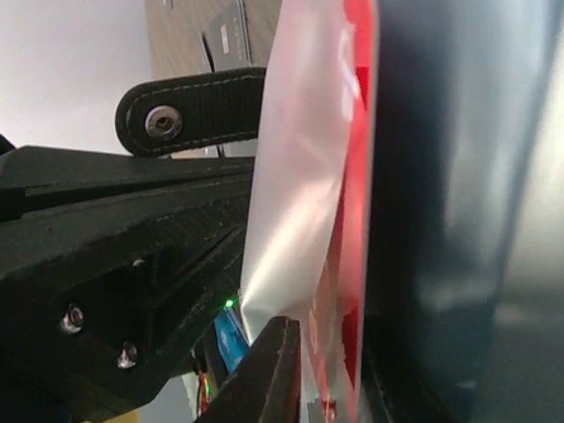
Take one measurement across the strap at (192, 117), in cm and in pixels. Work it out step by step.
Real size ≈ 1.9 cm
Opposite edges: (186, 76), (197, 147)
Size in pixels = √((197 − 186)² + (147 − 76)²) = 72 px
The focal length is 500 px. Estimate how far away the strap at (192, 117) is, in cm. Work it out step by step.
Depth = focal length × real size ÷ size in pixels = 500 × 1.9 ÷ 72 = 13.2 cm
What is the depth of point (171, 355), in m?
0.135
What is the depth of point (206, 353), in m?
0.381
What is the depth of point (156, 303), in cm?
14.0
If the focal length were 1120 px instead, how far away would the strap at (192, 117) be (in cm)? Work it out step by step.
Depth = focal length × real size ÷ size in pixels = 1120 × 1.9 ÷ 72 = 29.6 cm
